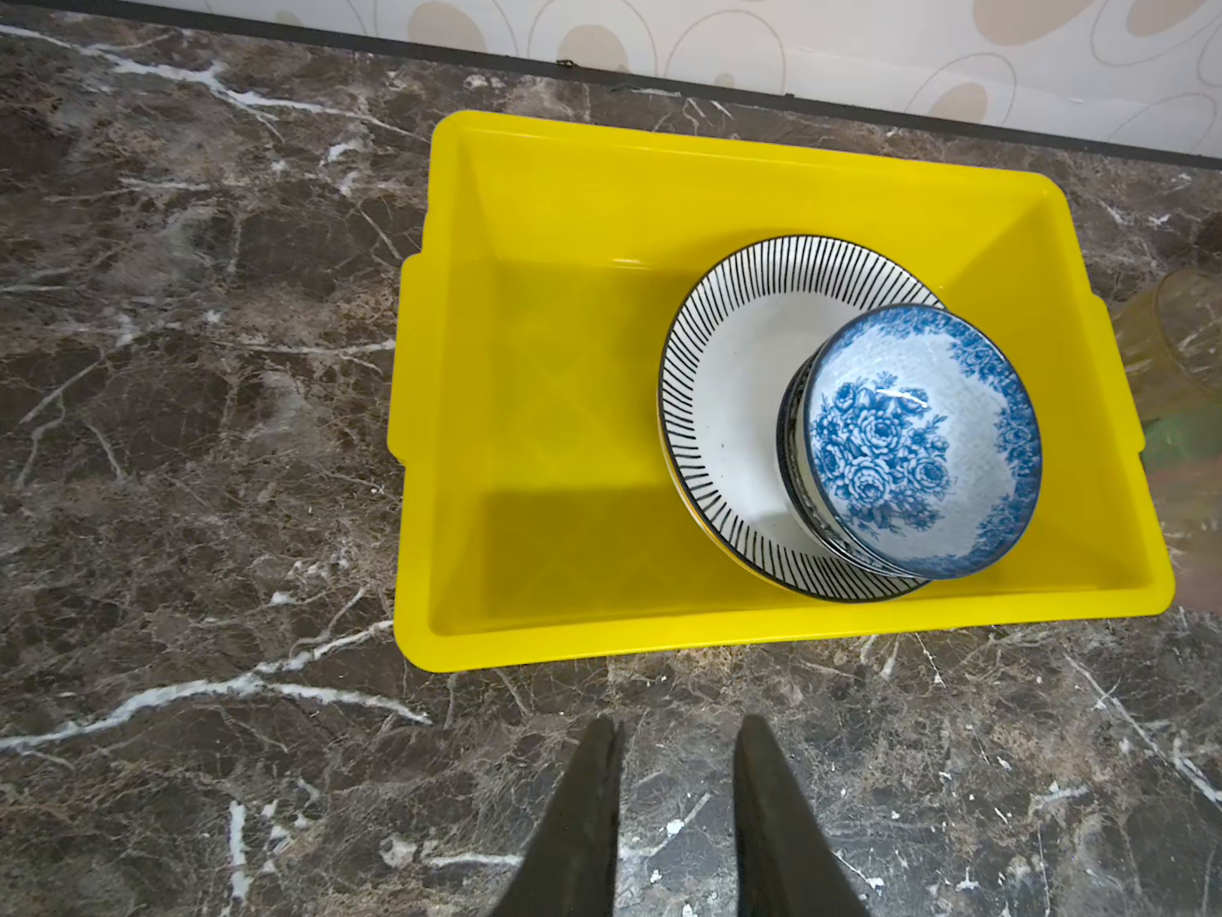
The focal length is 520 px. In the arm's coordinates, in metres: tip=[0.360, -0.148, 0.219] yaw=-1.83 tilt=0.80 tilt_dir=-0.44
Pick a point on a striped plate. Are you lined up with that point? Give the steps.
Striped plate: pixel (785, 291)
Going straight down, the gripper lands at: (603, 679)
Offset right in the image ≈ 0.103 m
Offset up in the image ≈ 0.212 m
Image right, in the arm's axes = (cos(yaw), sin(yaw)) = (cos(-1.83), sin(-1.83)) = (-0.256, -0.967)
Image up, in the arm's axes = (-sin(yaw), cos(yaw)) = (0.967, -0.256)
Move = offset right × image right + offset up × image up = 0.103 × (-0.256, -0.967) + 0.212 × (0.967, -0.256) = (0.179, -0.154) m
Target = tip + move = (0.360, -0.148) + (0.179, -0.154) = (0.539, -0.302) m
Length of the move = √(0.179² + (-0.154)²) = 0.236 m
Lined up (within 0.02 m)? 0.236 ≥ 0.02, so no
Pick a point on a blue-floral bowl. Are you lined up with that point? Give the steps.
Blue-floral bowl: pixel (907, 422)
Going straight down, the gripper lands at: (603, 679)
Offset right in the image ≈ 0.152 m
Offset up in the image ≈ 0.121 m
Image right, in the arm's axes = (cos(yaw), sin(yaw)) = (cos(-1.83), sin(-1.83)) = (-0.256, -0.967)
Image up, in the arm's axes = (-sin(yaw), cos(yaw)) = (0.967, -0.256)
Move = offset right × image right + offset up × image up = 0.152 × (-0.256, -0.967) + 0.121 × (0.967, -0.256) = (0.078, -0.178) m
Target = tip + move = (0.360, -0.148) + (0.078, -0.178) = (0.438, -0.326) m
Length of the move = √(0.078² + (-0.178)²) = 0.194 m
Lined up (within 0.02 m)? 0.194 ≥ 0.02, so no
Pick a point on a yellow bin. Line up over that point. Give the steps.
Yellow bin: pixel (561, 558)
Going straight down, the gripper lands at: (603, 679)
Offset right in the image ≈ -0.026 m
Offset up in the image ≈ 0.061 m
Image right, in the arm's axes = (cos(yaw), sin(yaw)) = (cos(-1.83), sin(-1.83)) = (-0.256, -0.967)
Image up, in the arm's axes = (-sin(yaw), cos(yaw)) = (0.967, -0.256)
Move = offset right × image right + offset up × image up = -0.026 × (-0.256, -0.967) + 0.061 × (0.967, -0.256) = (0.066, 0.010) m
Target = tip + move = (0.360, -0.148) + (0.066, 0.010) = (0.426, -0.138) m
Length of the move = √(0.066² + 0.010²) = 0.067 m
Lined up to begin with (within 0.02 m)? 0.067 ≥ 0.02, so no
